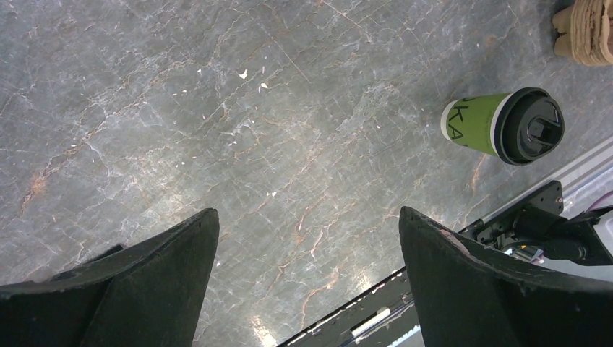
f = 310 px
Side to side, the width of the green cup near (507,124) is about 3.2 in.
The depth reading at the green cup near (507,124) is 13.5 in.
